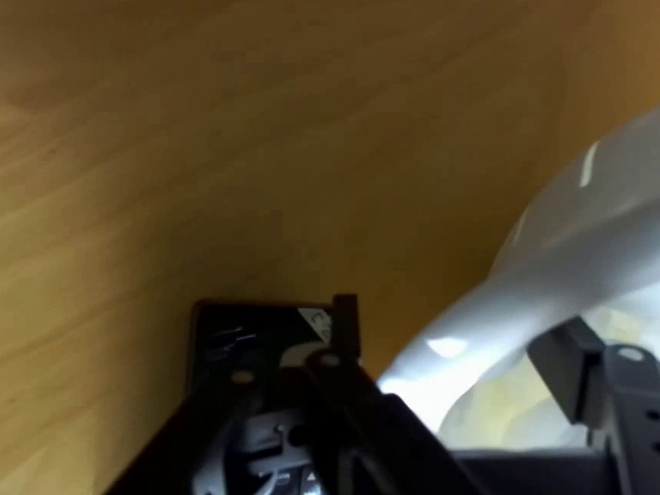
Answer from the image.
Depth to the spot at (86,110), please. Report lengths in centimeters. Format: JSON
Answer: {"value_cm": 18.9}
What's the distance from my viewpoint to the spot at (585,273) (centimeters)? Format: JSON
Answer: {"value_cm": 12.0}
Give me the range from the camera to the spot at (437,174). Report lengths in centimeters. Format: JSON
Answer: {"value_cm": 24.2}
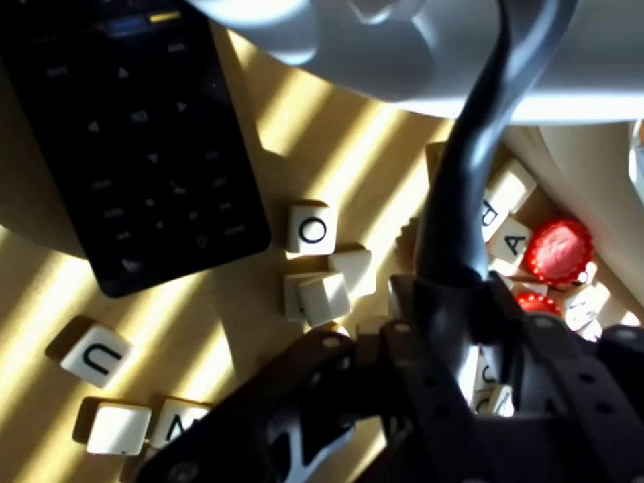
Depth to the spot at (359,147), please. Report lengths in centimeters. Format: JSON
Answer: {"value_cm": 19.4}
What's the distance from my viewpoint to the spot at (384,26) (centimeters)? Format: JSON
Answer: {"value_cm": 13.5}
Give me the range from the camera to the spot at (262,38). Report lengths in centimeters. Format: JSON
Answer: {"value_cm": 13.5}
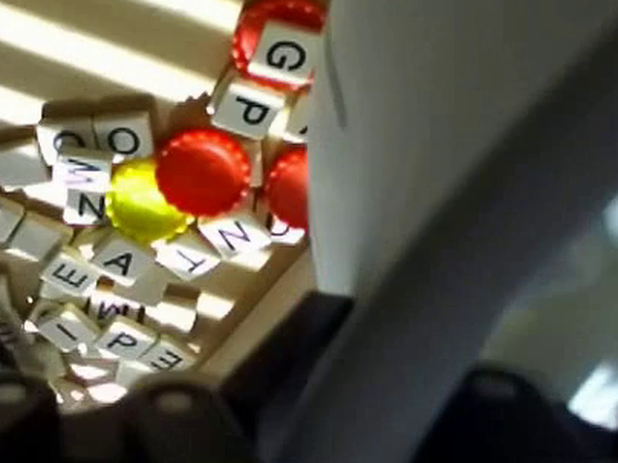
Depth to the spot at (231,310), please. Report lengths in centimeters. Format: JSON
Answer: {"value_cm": 44.1}
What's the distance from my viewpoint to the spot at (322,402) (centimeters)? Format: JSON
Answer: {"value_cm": 12.5}
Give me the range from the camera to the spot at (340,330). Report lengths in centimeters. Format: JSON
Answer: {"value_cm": 13.1}
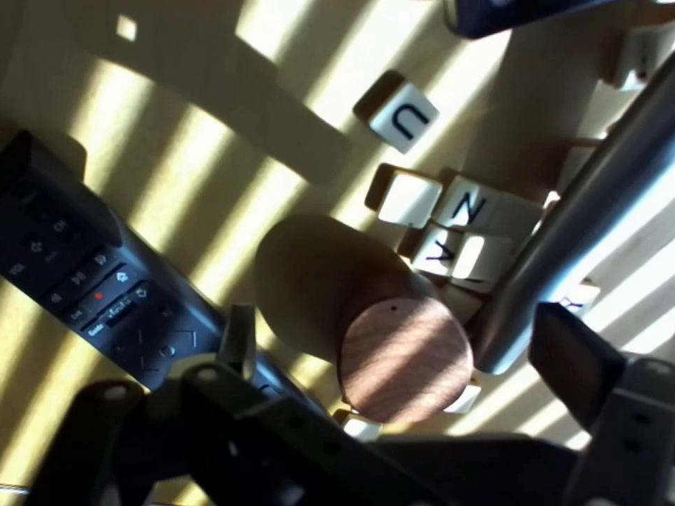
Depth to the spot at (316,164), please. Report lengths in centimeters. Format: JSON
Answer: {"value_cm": 18.0}
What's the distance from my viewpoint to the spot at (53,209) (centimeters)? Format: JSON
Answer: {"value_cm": 15.9}
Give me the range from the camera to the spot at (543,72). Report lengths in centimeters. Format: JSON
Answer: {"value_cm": 17.2}
